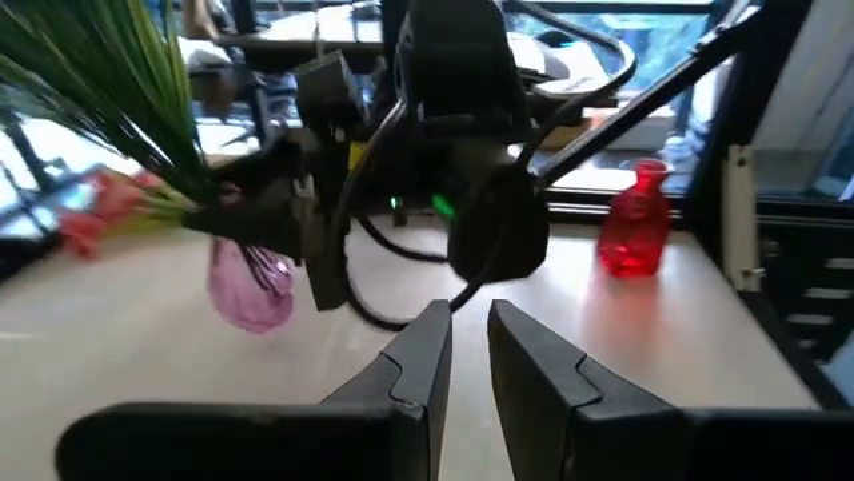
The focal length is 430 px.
1. Between the claim that the small red vase at (633, 235) is further left than the purple vase at (254, 302) and the claim that the purple vase at (254, 302) is further left than the small red vase at (633, 235), which is mistaken, the second claim or the first claim?
the first claim
2. If a robot sorting these two by position mixed up its rule and ordered them right-to-left instead of left-to-right, which comes first, the small red vase at (633, 235) or the purple vase at (254, 302)?
the small red vase
